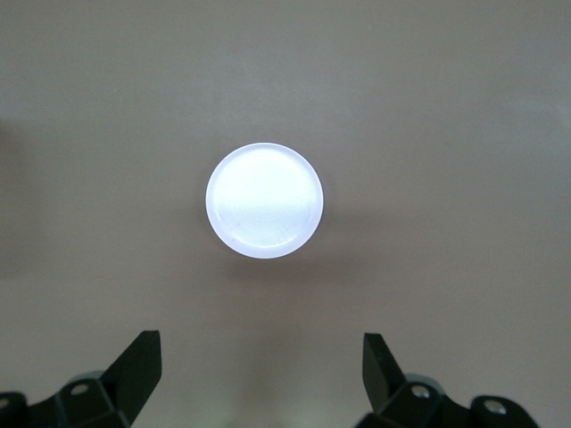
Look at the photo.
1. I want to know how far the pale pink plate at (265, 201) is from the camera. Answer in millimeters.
565 mm.
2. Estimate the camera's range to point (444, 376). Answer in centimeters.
63.4 cm.
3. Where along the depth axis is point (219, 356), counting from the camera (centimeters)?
61.0 cm.
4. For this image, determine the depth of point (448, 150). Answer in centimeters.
56.0 cm.
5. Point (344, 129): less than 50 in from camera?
Yes.
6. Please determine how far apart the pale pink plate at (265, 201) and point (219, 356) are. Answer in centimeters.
29.0 cm.
